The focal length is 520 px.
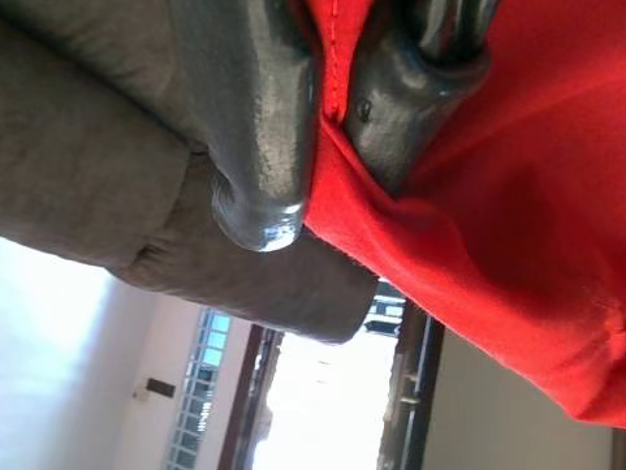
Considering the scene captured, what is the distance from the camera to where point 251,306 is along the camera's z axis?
3.014 ft

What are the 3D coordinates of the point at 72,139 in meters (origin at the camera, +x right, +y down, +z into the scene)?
(-0.267, -0.105, 0.556)

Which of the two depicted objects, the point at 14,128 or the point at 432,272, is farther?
the point at 14,128

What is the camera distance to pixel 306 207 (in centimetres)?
7.1

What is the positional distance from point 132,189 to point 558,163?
61.8 cm

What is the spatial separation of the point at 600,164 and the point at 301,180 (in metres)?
0.072

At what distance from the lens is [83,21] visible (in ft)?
1.782

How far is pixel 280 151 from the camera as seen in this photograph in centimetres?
6.0

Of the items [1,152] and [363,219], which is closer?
[363,219]

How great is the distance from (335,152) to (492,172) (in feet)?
0.143

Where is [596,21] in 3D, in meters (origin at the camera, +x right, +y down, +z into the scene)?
(0.047, -0.035, 0.089)

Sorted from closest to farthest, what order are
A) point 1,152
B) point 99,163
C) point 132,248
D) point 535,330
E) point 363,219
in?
point 363,219
point 535,330
point 1,152
point 99,163
point 132,248

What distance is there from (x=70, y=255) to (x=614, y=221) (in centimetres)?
67.6

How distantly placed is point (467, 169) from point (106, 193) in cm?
59.9

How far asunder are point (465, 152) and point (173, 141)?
0.672 m

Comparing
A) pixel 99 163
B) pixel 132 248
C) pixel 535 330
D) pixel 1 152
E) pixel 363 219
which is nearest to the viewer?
pixel 363 219

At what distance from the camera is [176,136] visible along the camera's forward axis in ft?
2.373

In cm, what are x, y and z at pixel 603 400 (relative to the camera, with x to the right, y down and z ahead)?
(6.7, 3.8, 12.1)

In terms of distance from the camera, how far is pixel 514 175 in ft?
0.317

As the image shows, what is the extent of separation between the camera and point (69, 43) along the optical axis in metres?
0.547

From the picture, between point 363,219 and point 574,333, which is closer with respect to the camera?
point 363,219

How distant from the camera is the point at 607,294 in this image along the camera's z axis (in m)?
0.095

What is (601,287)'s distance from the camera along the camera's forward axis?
104 millimetres
